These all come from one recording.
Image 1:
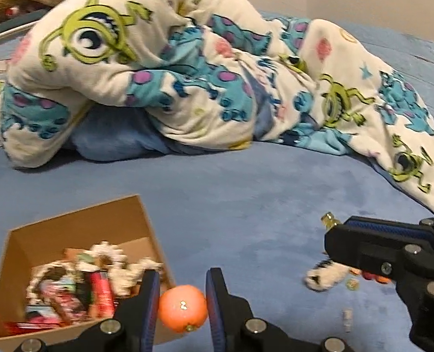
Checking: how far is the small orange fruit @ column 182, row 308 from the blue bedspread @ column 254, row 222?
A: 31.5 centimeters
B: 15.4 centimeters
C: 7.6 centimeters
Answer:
A
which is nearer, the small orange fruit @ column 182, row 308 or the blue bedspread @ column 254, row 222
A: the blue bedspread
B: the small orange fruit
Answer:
B
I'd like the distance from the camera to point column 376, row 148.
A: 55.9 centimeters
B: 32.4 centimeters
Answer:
A
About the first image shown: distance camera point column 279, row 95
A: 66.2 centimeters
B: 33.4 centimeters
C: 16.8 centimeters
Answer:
A
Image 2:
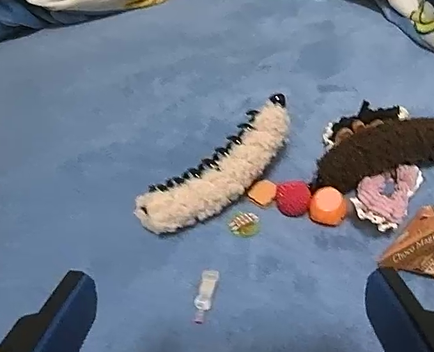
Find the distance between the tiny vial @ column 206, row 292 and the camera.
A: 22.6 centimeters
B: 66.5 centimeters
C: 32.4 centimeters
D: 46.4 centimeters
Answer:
A
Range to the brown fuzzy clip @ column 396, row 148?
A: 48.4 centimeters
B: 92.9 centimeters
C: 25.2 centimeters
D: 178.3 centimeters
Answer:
C
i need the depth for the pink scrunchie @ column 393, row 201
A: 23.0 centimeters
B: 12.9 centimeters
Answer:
A
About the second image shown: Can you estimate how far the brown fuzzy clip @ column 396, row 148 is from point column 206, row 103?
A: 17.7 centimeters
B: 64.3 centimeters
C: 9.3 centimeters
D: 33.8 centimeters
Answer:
A
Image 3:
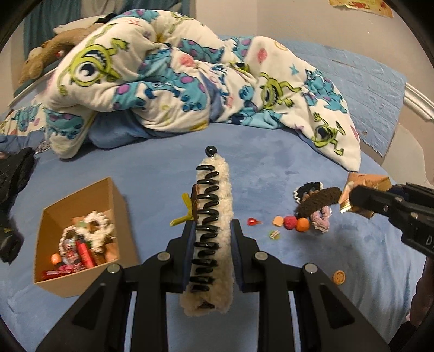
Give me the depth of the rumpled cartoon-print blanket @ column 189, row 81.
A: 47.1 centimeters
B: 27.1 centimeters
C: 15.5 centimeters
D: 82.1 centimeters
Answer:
A
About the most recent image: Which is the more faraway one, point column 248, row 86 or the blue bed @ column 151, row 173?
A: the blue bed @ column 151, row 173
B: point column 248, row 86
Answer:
B
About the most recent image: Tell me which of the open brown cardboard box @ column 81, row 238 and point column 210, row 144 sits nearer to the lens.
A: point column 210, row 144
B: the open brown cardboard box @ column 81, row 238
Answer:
B
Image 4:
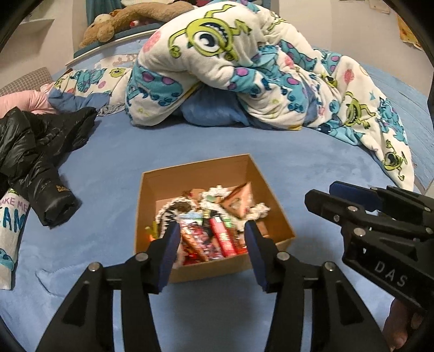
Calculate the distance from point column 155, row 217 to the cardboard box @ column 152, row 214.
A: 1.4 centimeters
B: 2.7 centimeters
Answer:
A
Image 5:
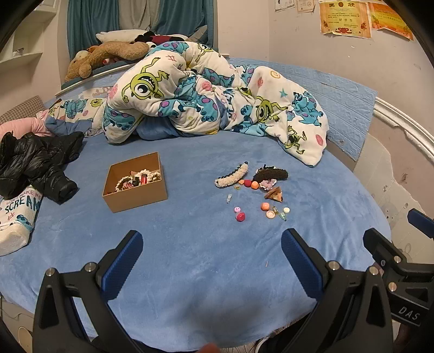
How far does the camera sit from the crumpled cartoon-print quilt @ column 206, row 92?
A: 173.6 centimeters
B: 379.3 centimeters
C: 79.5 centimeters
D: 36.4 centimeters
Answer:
C
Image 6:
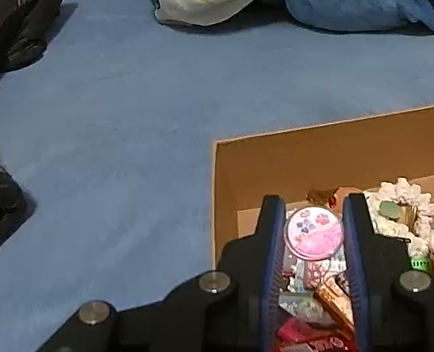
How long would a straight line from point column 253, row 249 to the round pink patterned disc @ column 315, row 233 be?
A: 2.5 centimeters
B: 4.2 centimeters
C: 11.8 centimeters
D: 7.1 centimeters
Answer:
A
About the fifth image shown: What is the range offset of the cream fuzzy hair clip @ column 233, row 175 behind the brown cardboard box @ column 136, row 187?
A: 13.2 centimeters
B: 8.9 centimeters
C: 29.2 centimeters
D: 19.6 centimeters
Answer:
B
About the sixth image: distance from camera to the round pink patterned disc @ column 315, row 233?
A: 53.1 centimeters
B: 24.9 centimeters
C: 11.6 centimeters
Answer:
C
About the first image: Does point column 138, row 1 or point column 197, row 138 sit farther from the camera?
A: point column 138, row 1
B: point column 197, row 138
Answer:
B
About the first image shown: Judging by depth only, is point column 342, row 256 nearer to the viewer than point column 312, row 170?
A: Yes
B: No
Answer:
A
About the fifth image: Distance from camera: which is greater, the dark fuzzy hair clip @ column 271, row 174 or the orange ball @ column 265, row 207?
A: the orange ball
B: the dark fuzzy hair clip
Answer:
B
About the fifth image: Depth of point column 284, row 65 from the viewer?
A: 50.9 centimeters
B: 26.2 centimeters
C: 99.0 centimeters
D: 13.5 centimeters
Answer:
C
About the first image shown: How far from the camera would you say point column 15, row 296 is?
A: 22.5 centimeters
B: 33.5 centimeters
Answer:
A
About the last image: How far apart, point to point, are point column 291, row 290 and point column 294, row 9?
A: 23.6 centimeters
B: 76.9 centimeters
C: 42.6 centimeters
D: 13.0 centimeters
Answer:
C
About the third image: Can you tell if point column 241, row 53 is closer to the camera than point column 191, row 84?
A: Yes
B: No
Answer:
B
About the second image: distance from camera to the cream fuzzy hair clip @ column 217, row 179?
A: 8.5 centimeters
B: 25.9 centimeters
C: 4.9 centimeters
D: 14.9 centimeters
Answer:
B
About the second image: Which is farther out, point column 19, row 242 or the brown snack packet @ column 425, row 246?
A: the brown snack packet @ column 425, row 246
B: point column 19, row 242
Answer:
B
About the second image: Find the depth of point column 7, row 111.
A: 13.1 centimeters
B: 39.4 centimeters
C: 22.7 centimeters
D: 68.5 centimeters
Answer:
B
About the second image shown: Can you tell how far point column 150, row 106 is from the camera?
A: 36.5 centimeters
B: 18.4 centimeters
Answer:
A
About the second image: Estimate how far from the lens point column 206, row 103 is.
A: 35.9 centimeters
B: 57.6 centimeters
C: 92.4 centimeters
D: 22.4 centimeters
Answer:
A
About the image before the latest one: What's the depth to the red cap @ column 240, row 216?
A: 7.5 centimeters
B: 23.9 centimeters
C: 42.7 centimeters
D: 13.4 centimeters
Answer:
C
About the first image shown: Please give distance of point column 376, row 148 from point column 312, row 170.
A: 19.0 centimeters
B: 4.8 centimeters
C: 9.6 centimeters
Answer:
A
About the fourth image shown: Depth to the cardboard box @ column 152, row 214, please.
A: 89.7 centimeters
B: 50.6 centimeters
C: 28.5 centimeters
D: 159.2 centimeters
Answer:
C
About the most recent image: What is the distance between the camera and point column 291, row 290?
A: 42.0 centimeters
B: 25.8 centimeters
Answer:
B
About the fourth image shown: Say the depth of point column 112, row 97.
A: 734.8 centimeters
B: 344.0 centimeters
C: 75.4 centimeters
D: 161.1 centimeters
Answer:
C
